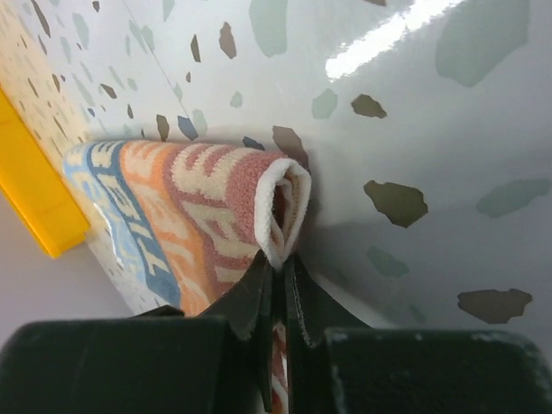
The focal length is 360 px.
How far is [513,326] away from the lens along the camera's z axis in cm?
9.4

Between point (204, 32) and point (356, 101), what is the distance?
6.5cm

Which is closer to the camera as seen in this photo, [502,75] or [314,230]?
[502,75]

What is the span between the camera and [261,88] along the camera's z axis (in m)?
0.120

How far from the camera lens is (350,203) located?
116mm

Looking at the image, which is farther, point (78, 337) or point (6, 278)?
point (6, 278)

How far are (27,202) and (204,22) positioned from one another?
460 mm

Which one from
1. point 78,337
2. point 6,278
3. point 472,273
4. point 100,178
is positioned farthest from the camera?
point 6,278

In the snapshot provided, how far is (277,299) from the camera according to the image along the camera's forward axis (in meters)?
0.130

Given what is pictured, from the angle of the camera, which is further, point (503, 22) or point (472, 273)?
point (472, 273)

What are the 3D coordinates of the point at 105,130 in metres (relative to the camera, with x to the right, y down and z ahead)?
(-0.122, -0.055, 0.257)

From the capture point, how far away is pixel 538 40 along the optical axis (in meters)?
0.062

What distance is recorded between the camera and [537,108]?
67 mm

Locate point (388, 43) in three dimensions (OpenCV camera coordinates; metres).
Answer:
(0.026, -0.038, 0.082)

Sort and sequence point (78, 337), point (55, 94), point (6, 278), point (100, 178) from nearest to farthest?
point (78, 337) < point (100, 178) < point (55, 94) < point (6, 278)

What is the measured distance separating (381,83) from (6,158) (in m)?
0.532

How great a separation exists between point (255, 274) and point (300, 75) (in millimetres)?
62

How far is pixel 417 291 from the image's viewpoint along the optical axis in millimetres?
114

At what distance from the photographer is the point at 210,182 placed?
0.445 ft

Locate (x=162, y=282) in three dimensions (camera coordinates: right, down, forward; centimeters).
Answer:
(-9.0, 6.0, 28.2)

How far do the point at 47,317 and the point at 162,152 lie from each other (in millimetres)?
657

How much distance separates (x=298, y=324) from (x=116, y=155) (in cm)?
17.5

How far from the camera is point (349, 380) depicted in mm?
30
